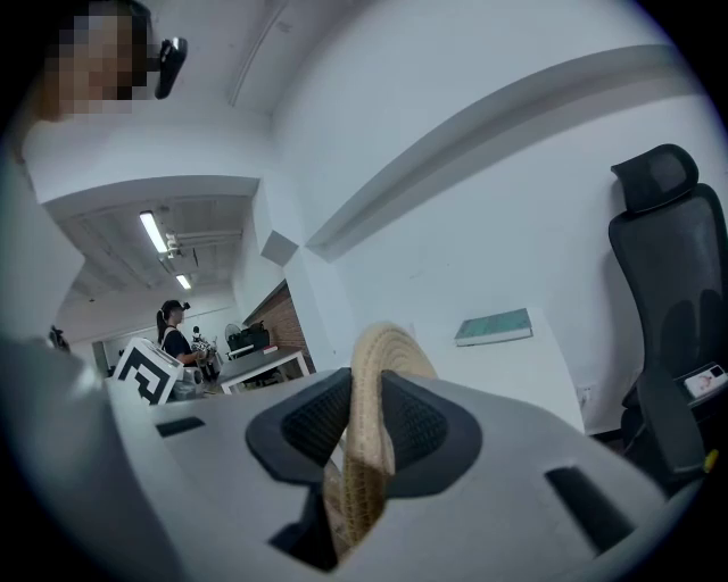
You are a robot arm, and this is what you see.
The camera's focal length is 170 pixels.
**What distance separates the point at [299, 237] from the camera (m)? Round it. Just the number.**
1.10

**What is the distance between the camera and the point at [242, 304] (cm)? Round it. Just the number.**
404

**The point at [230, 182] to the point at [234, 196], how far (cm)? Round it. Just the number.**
186

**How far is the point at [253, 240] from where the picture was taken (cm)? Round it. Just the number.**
227

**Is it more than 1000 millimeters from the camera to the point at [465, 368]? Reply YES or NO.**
NO

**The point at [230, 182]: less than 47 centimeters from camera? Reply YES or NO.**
NO

